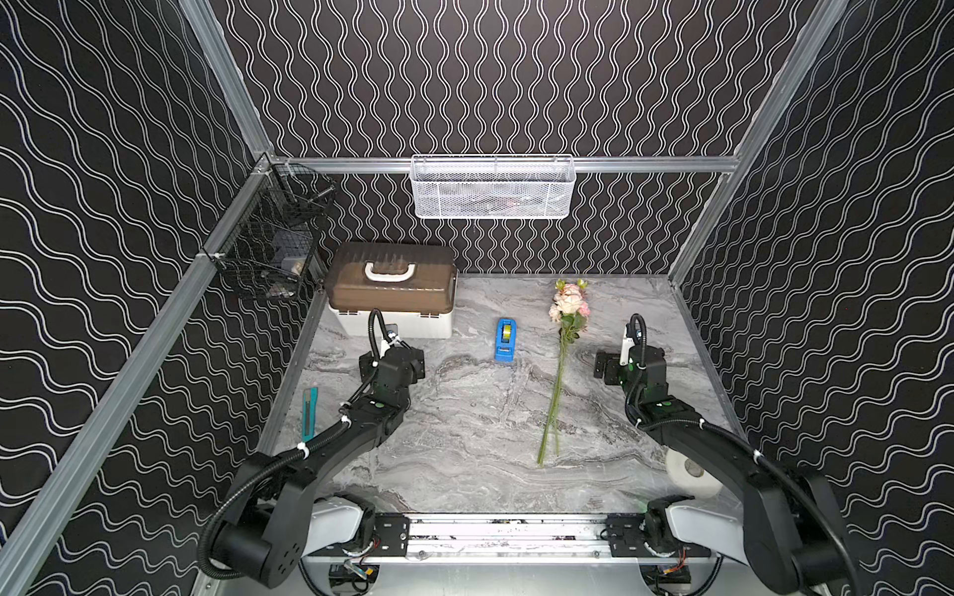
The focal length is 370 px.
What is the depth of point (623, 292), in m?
1.19
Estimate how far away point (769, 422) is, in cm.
84.9
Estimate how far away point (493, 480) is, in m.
0.83
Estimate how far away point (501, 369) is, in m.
1.01
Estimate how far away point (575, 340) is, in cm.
106.4
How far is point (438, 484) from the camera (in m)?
0.83
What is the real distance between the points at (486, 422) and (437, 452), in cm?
13.6
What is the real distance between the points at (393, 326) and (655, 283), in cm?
87.6
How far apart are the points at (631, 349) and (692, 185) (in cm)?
60.0
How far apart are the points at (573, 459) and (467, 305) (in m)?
0.53
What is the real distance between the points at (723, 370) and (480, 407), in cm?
68.6
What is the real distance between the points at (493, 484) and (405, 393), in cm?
31.3
